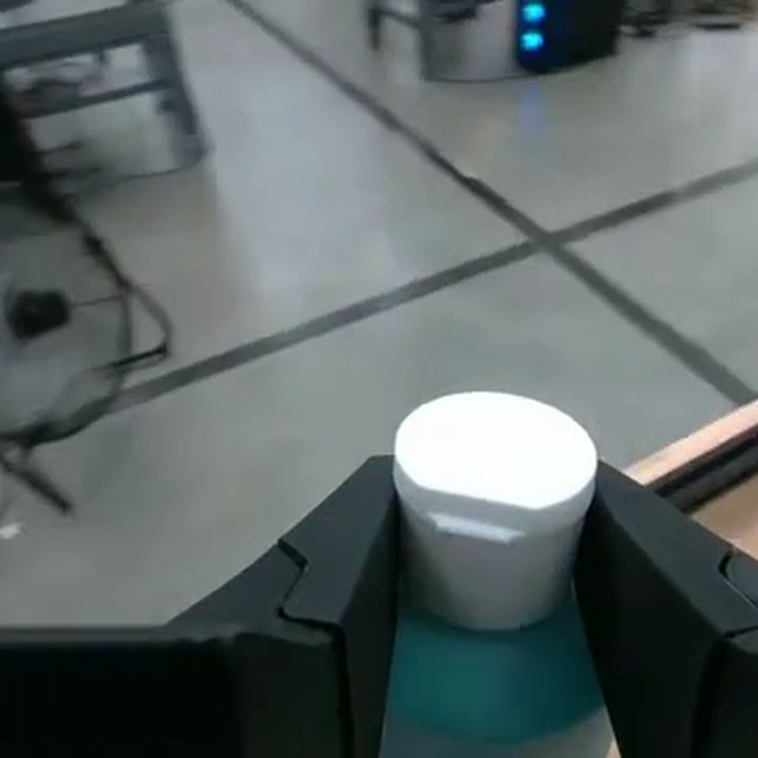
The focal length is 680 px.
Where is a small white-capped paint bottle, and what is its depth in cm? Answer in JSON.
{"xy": [495, 695], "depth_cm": 9.3}
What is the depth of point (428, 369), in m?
1.770
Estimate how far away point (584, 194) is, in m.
2.352
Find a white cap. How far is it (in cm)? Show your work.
Position in the image: (495, 453)
Edges: (495, 394), (495, 628)
Size in the image = 628 - 394 = 234 px
Real size: about 3.3 cm
Depth = focal length * real size / size in the image = 680 * 3.3 / 234 = 9.6 cm
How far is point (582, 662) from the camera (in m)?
0.096
